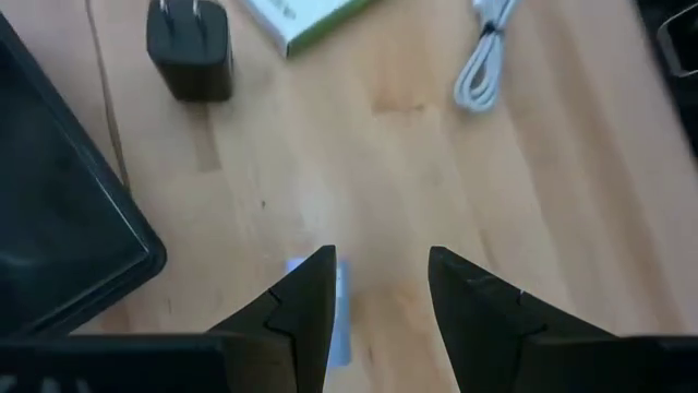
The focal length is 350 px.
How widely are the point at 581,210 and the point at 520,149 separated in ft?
0.19

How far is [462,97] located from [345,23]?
83 mm

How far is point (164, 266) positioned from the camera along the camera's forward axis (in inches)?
6.51

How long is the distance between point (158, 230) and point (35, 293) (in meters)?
0.05

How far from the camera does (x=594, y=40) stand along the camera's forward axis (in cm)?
25.3

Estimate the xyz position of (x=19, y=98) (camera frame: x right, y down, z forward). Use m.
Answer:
(-0.149, -0.045, 0.156)

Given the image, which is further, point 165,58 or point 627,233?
point 627,233

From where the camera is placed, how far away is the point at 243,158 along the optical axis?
0.18 meters

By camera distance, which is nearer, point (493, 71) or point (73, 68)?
point (73, 68)

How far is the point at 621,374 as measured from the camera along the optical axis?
40 millimetres

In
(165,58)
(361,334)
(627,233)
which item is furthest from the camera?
(627,233)

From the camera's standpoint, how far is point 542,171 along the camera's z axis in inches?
8.86

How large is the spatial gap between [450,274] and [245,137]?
0.14 metres

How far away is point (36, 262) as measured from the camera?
0.15 m

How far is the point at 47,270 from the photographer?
150mm

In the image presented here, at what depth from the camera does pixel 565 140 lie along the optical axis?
23.3 centimetres

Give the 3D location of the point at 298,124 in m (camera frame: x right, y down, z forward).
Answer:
(-0.029, -0.041, 0.192)
